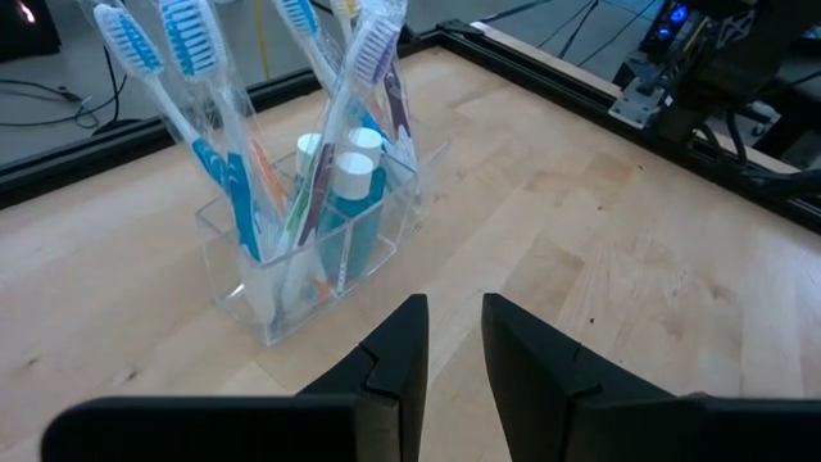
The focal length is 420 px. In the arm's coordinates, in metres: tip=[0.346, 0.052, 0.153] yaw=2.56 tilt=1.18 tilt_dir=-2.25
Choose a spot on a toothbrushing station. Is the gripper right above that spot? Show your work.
Toothbrushing station: pixel (308, 220)
Spot straight below the gripper: below the picture
Error right in the picture ≈ -0.051 m
Error up in the picture ≈ 0.105 m
Picture right, in the arm's axes = (cos(yaw), sin(yaw)) = (cos(2.56), sin(2.56)) = (-0.836, 0.549)
Picture up, in the arm's axes = (-sin(yaw), cos(yaw)) = (-0.549, -0.836)
Move = error right × picture right + error up × picture up = -0.051 × (-0.836, 0.549) + 0.105 × (-0.549, -0.836) = (-0.015, -0.116) m
Target = tip + move = (0.346, 0.052) + (-0.015, -0.116) = (0.331, -0.064) m
Length of the move = √((-0.015)² + (-0.116)²) = 0.117 m
Lined up (within 0.02 m)? 0.117 ≥ 0.02, so no
